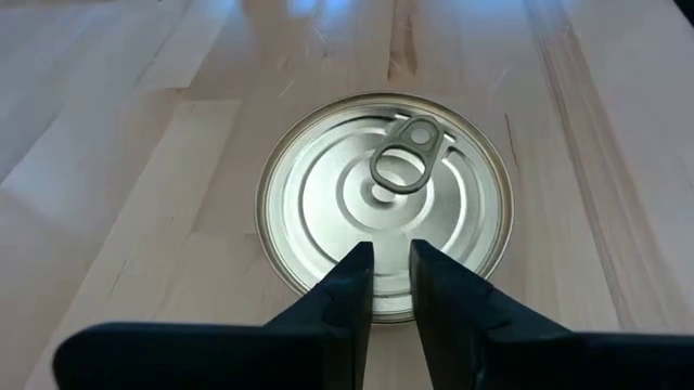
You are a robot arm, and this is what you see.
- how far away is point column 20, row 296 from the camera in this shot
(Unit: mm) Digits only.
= 149
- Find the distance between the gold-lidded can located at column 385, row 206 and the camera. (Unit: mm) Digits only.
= 108
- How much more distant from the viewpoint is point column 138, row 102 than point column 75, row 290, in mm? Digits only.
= 59
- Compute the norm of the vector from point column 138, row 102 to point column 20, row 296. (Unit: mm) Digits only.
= 115
